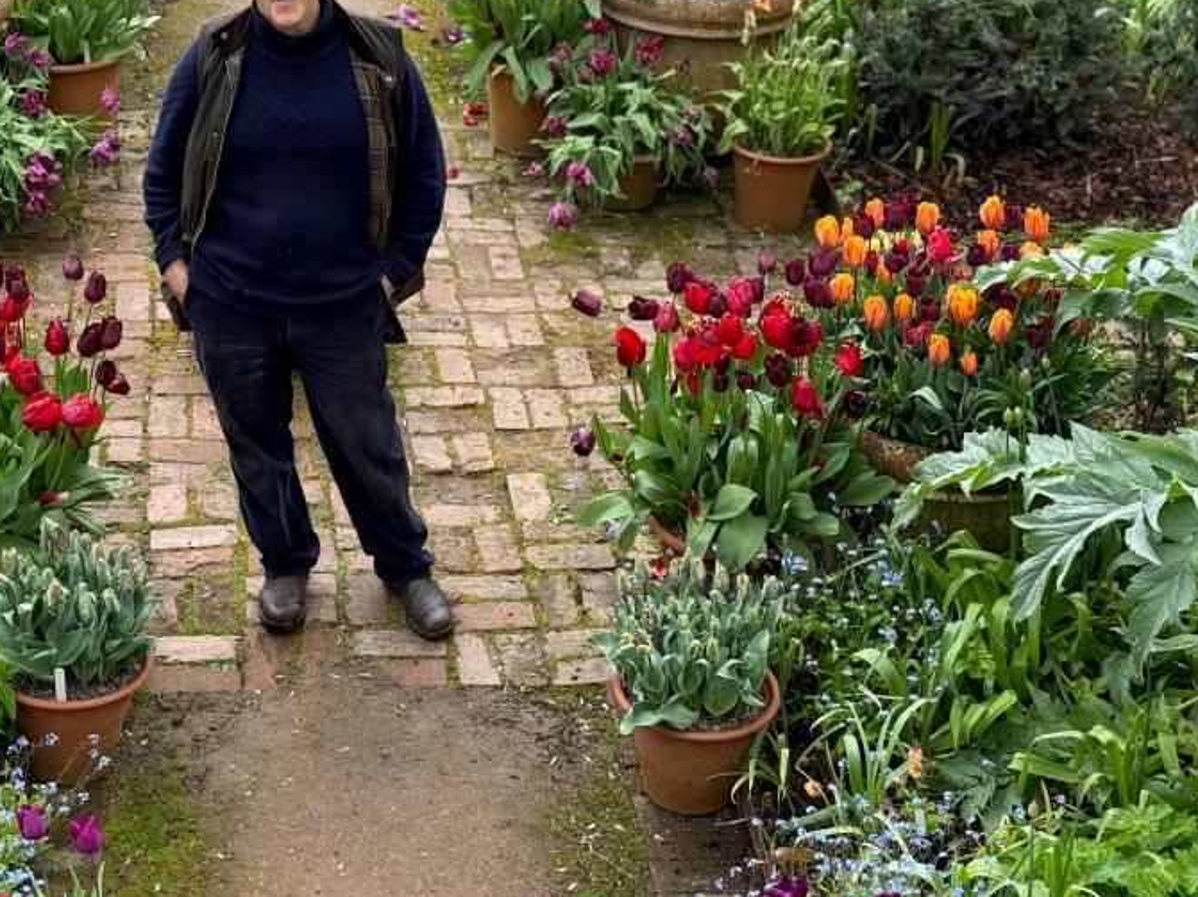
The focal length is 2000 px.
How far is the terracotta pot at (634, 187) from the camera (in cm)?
745.3
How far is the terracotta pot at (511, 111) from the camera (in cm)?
781.6
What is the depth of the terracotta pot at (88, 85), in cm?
766.0
